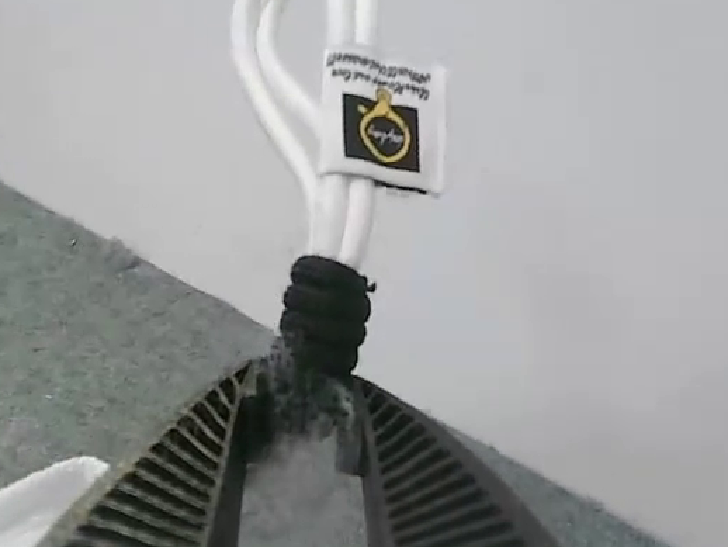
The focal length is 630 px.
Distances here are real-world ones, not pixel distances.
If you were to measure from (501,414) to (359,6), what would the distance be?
39.1cm

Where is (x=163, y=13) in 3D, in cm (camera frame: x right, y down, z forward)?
(-14.4, -18.8, 45.1)

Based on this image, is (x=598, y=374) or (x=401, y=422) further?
(x=598, y=374)

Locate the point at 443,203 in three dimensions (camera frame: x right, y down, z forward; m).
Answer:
(0.053, -0.047, 0.422)

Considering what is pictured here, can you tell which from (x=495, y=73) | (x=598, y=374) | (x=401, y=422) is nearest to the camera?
(x=401, y=422)

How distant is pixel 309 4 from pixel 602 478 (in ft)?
1.26

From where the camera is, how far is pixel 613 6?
1.096 feet

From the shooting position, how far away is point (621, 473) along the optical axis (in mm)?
452

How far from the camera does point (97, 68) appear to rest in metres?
0.49

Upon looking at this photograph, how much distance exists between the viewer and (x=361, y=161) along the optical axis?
4.92 inches

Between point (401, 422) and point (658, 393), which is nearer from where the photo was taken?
point (401, 422)

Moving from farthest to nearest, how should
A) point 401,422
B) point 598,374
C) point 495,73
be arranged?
point 598,374 > point 495,73 > point 401,422

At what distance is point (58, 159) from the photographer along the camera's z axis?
1.815 ft

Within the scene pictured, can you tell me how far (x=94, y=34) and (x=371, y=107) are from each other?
44.1 centimetres

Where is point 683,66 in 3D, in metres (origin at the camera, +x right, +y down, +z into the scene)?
(0.167, -0.108, 0.331)

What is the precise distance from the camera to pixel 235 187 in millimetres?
488

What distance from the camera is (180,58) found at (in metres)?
0.46

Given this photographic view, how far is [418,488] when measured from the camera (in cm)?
9.7

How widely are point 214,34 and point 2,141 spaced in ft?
0.87

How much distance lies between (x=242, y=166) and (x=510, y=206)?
0.667 ft

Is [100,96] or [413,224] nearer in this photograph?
[413,224]

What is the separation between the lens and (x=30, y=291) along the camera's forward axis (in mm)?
498

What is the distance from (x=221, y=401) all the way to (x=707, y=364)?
1.202ft
